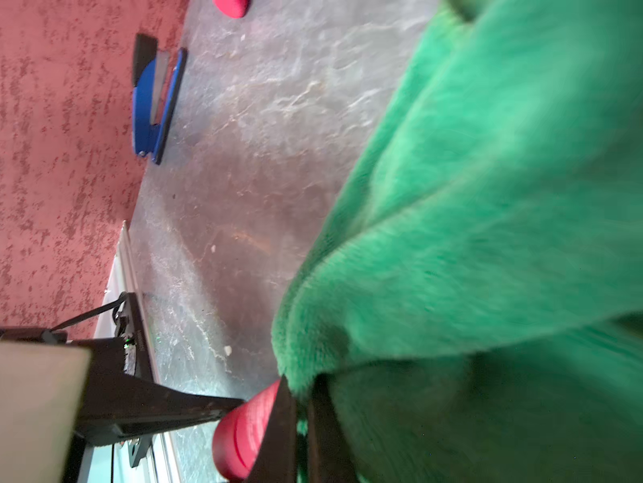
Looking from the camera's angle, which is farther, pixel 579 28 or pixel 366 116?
pixel 366 116

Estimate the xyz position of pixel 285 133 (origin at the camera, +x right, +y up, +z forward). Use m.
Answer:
(-0.024, 0.067, 0.176)

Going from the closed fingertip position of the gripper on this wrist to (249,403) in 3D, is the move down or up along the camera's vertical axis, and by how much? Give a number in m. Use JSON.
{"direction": "down", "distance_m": 0.021}

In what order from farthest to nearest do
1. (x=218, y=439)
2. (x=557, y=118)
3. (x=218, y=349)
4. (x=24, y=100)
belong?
1. (x=24, y=100)
2. (x=218, y=349)
3. (x=218, y=439)
4. (x=557, y=118)

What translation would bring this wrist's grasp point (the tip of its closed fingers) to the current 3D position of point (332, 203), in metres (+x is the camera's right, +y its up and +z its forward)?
(0.011, 0.067, 0.043)

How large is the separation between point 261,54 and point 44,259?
56.7 cm

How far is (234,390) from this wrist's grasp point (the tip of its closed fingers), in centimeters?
10.5

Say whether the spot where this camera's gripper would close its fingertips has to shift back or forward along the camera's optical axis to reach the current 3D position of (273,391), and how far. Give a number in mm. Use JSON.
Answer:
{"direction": "forward", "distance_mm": 20}

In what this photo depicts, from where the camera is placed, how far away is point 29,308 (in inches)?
19.39

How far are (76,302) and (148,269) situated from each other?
1.127ft

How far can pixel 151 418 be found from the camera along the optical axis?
0.118m

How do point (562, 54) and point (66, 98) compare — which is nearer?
point (562, 54)

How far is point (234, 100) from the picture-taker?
0.777 feet

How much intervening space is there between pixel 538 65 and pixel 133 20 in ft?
1.895

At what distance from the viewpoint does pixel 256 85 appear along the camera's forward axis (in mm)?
214

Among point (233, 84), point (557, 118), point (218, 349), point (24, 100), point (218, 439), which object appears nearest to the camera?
point (557, 118)

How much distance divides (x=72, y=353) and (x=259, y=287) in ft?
0.383

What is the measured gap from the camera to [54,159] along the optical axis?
0.422 meters

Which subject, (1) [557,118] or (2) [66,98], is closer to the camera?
(1) [557,118]

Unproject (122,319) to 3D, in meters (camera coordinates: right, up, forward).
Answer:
(-0.275, -0.100, 0.356)

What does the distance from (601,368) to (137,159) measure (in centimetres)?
62.7

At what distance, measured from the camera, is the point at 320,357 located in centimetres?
8.7

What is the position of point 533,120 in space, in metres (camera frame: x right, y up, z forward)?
(0.049, 0.026, 0.066)

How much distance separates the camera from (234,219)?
0.207m

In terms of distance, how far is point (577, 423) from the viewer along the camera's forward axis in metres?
0.068

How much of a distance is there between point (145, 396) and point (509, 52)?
176 mm

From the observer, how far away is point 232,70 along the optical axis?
0.249 m
